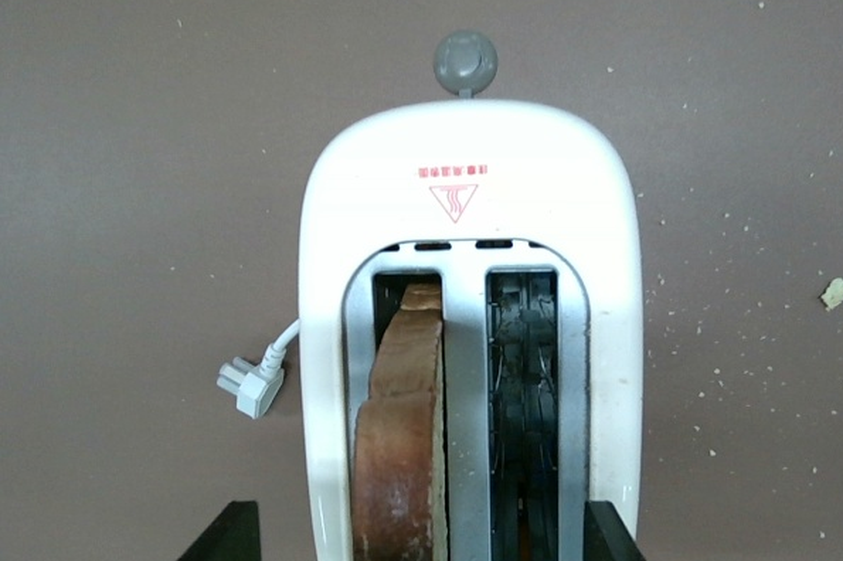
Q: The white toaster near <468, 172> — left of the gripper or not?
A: No.
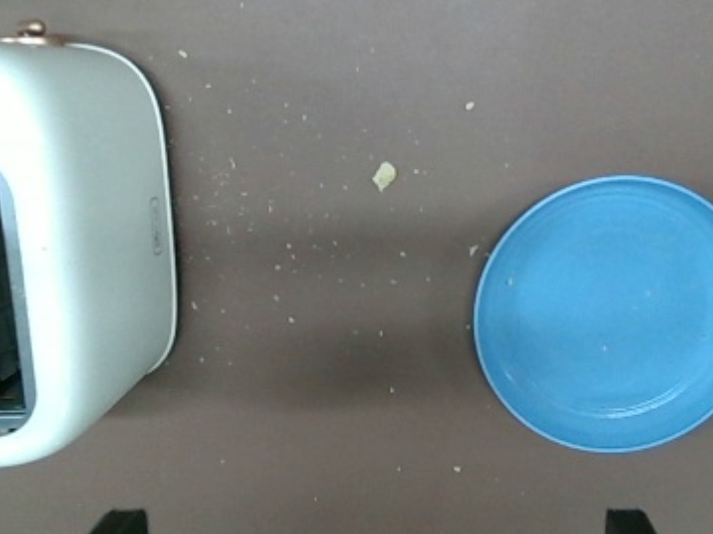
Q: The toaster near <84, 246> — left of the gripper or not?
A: Yes.
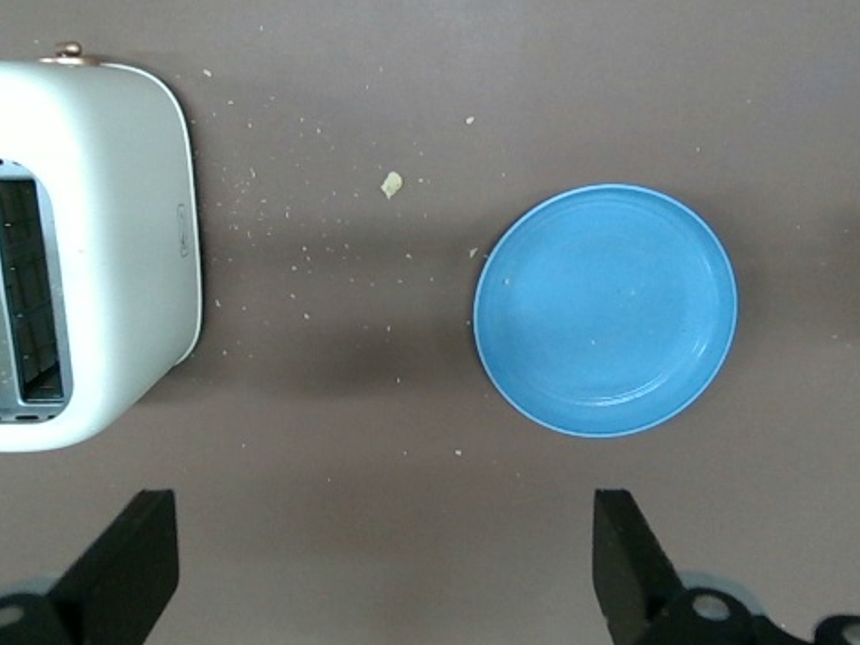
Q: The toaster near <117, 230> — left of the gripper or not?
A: Yes.
